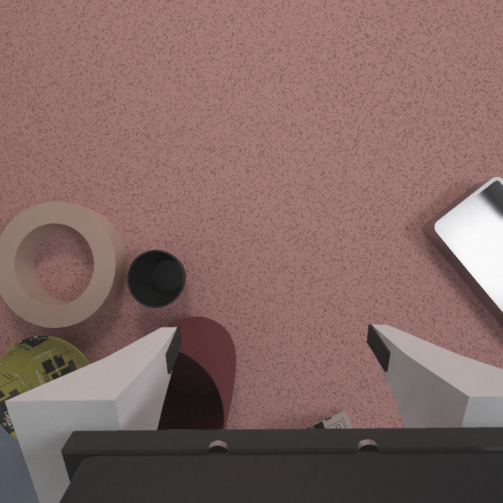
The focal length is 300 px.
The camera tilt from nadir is 3 deg.
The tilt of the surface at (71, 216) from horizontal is 0 deg.
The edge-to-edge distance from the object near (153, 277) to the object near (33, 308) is 18 mm.
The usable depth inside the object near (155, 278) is 33 mm.
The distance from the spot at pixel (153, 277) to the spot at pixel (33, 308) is 109 mm.
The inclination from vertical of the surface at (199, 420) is 3 deg.
